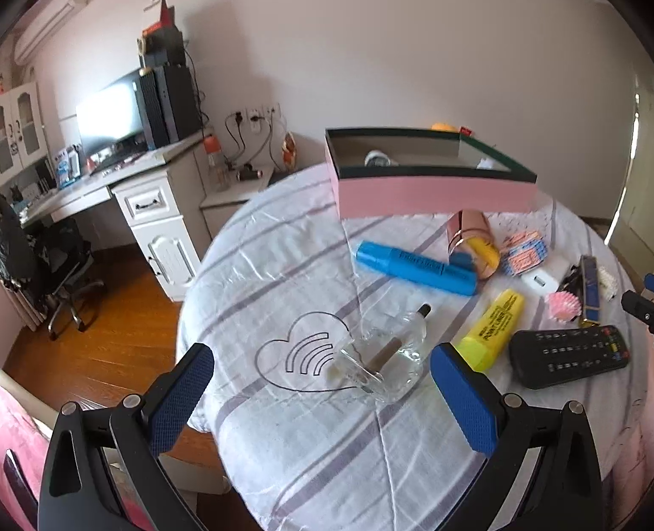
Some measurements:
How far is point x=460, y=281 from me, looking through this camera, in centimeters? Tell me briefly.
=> Relative to the camera, point x=460, y=281 sits at a depth of 18.4 cm.
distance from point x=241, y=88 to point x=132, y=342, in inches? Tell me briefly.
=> As the crow flies, point x=241, y=88 to point x=132, y=342 is 54.5 in.
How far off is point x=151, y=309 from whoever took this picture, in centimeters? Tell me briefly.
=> The depth of point x=151, y=309 is 116.5 cm.
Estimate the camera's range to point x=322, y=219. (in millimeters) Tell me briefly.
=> Seen from the camera, point x=322, y=219 lies at a depth of 284 mm.
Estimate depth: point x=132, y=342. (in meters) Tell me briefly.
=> In this image, the depth of point x=132, y=342 is roughly 0.993 m.
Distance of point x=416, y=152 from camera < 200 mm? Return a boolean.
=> false
